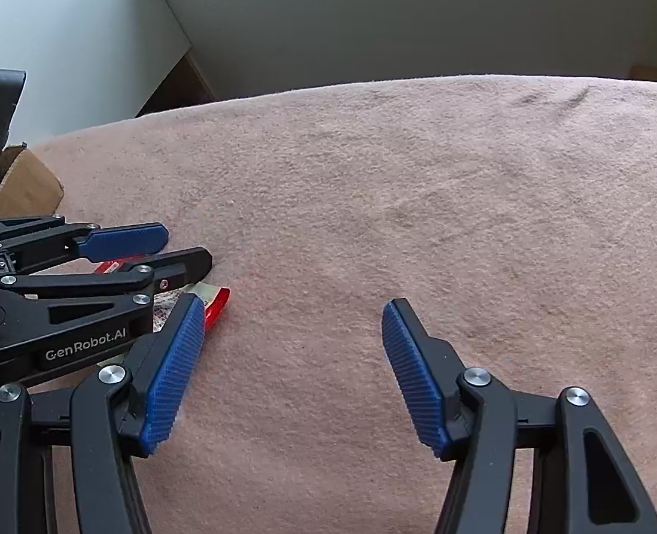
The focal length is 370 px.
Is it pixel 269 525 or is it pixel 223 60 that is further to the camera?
pixel 223 60

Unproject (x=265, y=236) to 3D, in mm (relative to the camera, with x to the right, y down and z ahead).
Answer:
(-33, -16, 192)

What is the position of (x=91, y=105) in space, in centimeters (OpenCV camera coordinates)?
(-40.9, -26.8, 49.5)

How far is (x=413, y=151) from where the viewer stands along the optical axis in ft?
0.630

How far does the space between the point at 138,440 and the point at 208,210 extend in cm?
16.9

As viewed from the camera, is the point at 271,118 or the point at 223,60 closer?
the point at 271,118

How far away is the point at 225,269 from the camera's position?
18.8 centimetres

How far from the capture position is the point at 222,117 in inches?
10.15

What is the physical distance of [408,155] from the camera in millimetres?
191

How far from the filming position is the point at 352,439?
0.133m

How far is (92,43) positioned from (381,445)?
702 millimetres

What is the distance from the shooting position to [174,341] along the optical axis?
0.300 feet

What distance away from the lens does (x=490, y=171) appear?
0.172 meters

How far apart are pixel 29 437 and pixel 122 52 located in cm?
71.7

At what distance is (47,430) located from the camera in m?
0.059

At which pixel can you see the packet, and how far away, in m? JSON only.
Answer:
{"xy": [215, 304], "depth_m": 0.175}

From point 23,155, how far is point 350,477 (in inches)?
13.32

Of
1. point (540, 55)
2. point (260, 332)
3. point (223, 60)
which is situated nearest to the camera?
point (260, 332)
